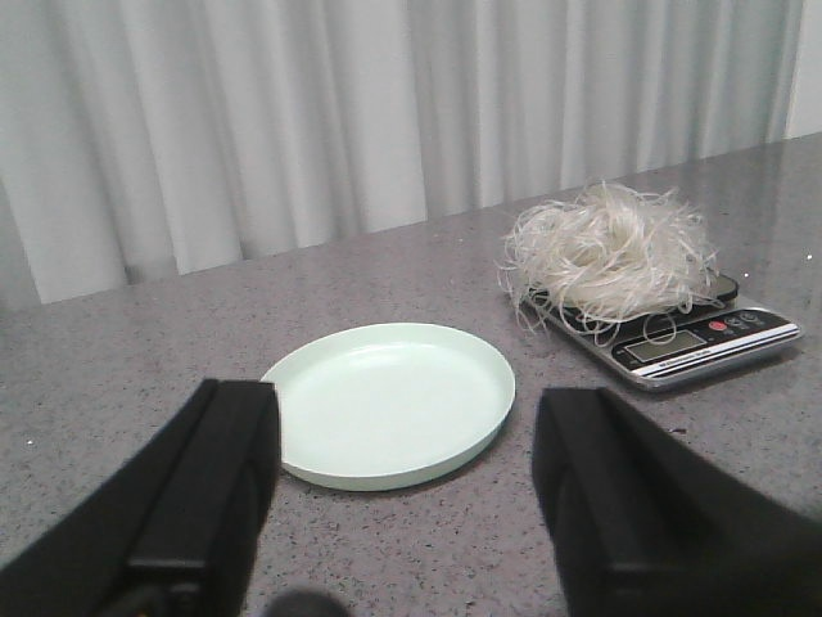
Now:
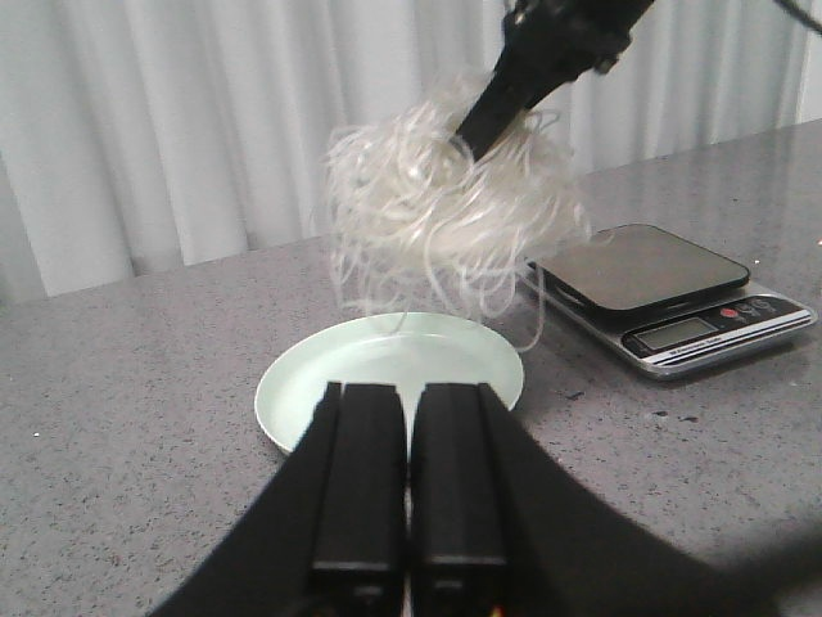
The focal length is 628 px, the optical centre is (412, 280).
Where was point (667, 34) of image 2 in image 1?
[659, 49]
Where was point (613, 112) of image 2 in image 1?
[605, 126]
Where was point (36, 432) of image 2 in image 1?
[29, 440]
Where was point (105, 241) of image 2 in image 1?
[100, 249]
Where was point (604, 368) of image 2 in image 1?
[594, 379]
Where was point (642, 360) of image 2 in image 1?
[632, 372]
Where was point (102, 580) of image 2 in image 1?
hidden
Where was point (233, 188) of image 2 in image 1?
[228, 197]
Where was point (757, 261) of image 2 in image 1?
[746, 275]
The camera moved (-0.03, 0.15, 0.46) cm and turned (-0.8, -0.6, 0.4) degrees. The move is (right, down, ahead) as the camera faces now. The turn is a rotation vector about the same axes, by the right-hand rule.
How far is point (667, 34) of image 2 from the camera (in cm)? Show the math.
In image 1: (659, 49)
Lens distortion: small
Without the rotation = (659, 49) rotated by (0.8, 0.6, -0.4) degrees = (666, 36)
Disparity in y = 36 − 34 = 2 px, too small to triangulate
Depth ≈ 88.3 cm
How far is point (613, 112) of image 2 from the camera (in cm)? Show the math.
In image 1: (605, 126)
Lens distortion: small
Without the rotation = (605, 126) rotated by (0.8, 0.6, -0.4) degrees = (612, 115)
Disparity in y = 115 − 112 = 3 px, too small to triangulate
Depth ≈ 91.8 cm
